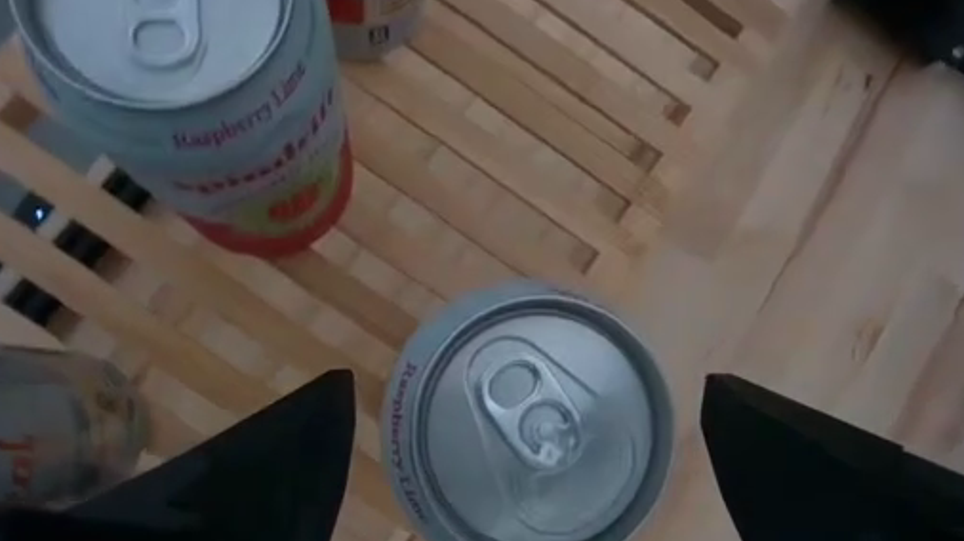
how far forward along the approach axis is the can near (180, 40) relative to the finger tips
Answer in a sentence.
Depth-wise, along the approach, the can near (180, 40) lies in front of the fingers by 3.8 cm.
What is the lateral distance, with direction, from the gripper tips to the can near (180, 40)? Answer in a sentence.
The horizontal offset in the image from the tool tip to the can near (180, 40) is 7.3 cm left.
For the tool to point directly at the can near (180, 40), does it move up or down in the camera picture? Answer in a sentence.
In the wrist camera image, pointing straight at the can near (180, 40) requires the gripper to move up.
